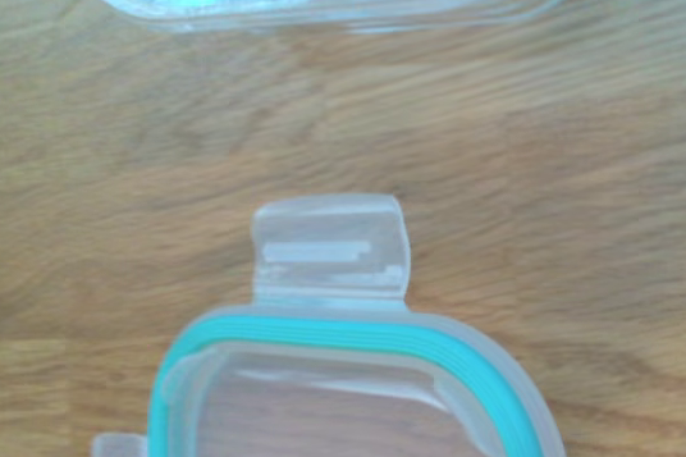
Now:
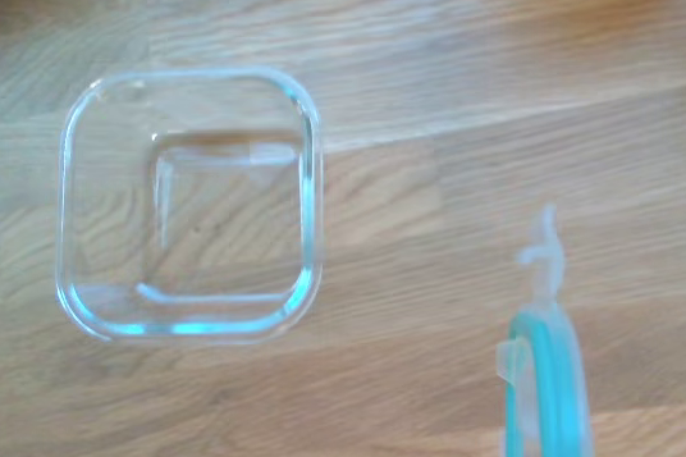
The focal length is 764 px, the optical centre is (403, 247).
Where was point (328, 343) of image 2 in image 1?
[630, 83]
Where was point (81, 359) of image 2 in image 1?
[163, 119]
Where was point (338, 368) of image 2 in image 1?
[651, 138]
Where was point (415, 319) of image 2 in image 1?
out of view
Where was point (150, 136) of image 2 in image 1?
out of view
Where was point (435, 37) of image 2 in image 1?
out of view
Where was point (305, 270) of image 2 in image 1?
out of view
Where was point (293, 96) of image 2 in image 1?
out of view
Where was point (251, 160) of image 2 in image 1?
out of view
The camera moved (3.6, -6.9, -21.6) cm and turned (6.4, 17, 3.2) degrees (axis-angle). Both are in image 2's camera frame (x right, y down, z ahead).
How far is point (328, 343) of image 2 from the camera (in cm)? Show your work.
Match in image 1: (630, 83)
Lens distortion: small
Corrected for the turn = (630, 83) rotated by (-6.4, -17, -3.2) degrees = (388, 170)
Parallax in y = 170 − 343 = -173 px
Pixels from centre = 170 − 247 = -77 px
Depth = (focal length × move down − pixels from centre × move ahead) ÷ parallax = (764 × (-6.9) − (-77) × (-21.6)) ÷ (-173) = (-5271.6 − 1663.2) ÷ (-173) = -6934.8 ÷ (-173) = 40.1 cm
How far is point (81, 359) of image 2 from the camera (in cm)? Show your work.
Match in image 1: (163, 119)
Lens distortion: small
Corrected for the turn = (163, 119) rotated by (-6.4, -17, -3.2) degrees = (-121, 215)
Parallax in x = -121 − 81 = -202 px
Pixels from centre = -121 − 403 = -524 px
Depth = (focal length × move right − pixels from centre × move ahead) ÷ parallax = (764 × 3.6 − (-524) × (-21.6)) ÷ (-202) = (2750.4 − 11318.4) ÷ (-202) = -8568 ÷ (-202) = 42.4 cm
